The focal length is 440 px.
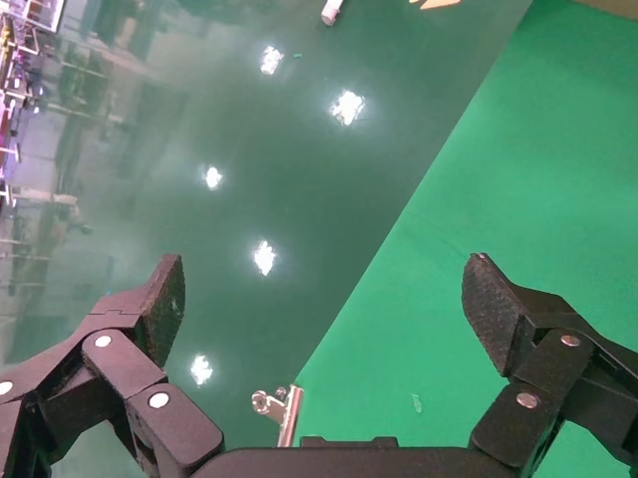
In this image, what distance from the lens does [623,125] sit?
285mm

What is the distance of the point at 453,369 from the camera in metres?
0.34

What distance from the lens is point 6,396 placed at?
85 millimetres

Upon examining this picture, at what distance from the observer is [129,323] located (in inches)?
4.37

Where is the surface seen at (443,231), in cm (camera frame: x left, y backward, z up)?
(-10.2, -36.6, 0.6)

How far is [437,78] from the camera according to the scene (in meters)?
0.42

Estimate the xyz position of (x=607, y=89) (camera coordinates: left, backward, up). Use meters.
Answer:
(-0.189, -0.293, 0.098)

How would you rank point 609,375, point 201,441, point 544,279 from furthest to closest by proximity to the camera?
point 544,279
point 609,375
point 201,441

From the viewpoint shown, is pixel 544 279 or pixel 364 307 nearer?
pixel 544 279

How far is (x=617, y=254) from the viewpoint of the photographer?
11.00 inches

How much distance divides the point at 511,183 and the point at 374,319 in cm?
16.5

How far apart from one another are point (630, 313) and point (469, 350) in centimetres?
10.8

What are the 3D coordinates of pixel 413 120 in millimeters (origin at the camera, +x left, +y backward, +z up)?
(-92, -436, 117)

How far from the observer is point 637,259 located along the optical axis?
27.2 centimetres

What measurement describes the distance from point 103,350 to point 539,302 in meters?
0.12

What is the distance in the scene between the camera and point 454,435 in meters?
0.34

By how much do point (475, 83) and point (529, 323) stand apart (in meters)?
0.33

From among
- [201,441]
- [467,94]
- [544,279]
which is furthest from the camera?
[467,94]

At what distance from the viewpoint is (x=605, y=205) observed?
0.941ft

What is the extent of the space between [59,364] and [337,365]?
0.35 m

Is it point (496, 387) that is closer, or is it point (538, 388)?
point (538, 388)

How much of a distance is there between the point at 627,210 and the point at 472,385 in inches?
6.30

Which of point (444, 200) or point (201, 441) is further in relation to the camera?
point (444, 200)
